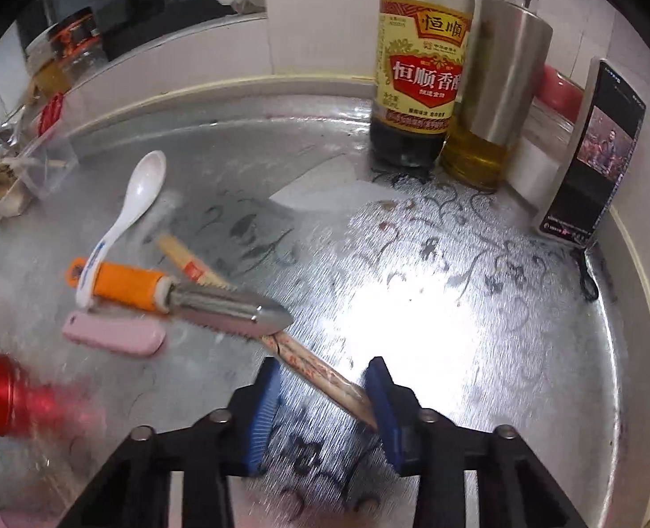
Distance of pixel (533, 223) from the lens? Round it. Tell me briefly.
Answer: Around 18 cm.
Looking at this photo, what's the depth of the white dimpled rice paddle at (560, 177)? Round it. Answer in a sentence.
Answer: I can't find the white dimpled rice paddle in this picture.
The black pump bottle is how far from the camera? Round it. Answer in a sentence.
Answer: I can't find the black pump bottle in this picture.
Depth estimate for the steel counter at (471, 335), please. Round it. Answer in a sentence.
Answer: It's about 13 cm away.
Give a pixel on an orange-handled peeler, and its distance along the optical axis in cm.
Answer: (181, 295), 14 cm
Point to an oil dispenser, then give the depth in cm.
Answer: (493, 104), 15 cm
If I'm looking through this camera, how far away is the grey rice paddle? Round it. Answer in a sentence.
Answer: I can't tell, because I don't see any grey rice paddle.
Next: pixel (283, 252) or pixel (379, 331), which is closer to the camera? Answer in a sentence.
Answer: The nearer one is pixel (379, 331).
